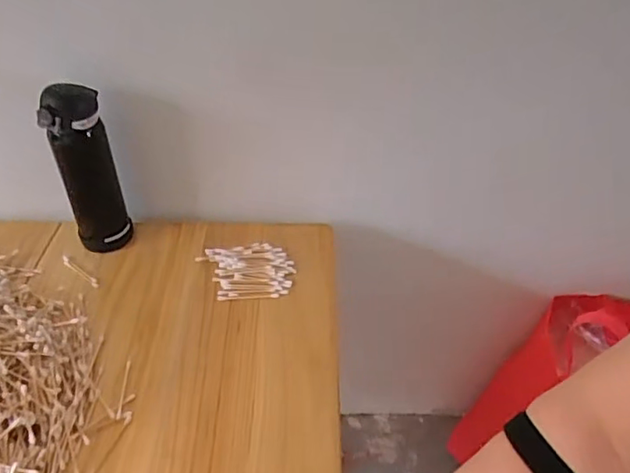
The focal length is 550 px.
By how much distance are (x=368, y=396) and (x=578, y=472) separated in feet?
2.440

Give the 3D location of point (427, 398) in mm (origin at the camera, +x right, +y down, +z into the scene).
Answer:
(225, 323, 1090)

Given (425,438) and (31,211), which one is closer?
(31,211)

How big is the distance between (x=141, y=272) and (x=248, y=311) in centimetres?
16.2

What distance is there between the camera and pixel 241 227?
75.3cm

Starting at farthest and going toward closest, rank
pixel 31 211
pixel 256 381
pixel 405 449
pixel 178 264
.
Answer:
pixel 405 449 → pixel 31 211 → pixel 178 264 → pixel 256 381

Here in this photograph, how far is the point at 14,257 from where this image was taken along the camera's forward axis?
69.4cm

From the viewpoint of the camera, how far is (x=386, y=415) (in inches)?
42.87

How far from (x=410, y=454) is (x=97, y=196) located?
76.2 centimetres

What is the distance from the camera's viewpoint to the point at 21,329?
1.776 feet

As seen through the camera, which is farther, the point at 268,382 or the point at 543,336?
the point at 543,336

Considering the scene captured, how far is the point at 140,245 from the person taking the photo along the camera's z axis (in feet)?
2.366

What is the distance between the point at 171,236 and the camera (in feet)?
2.422

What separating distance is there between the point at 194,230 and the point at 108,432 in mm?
301

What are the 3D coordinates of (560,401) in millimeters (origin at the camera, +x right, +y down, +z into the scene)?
(166, 111, 369)

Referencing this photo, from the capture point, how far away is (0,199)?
30.79 inches

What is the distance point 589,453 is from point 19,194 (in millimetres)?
760

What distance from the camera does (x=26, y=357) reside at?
1.728 feet

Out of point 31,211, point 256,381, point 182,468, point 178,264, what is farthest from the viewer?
point 31,211

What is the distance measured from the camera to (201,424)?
54.2 centimetres

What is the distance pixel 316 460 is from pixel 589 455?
27.0cm

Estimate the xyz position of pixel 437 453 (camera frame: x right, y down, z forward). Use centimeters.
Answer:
(24.0, 42.5, 107.2)

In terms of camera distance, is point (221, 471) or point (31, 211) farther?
point (31, 211)
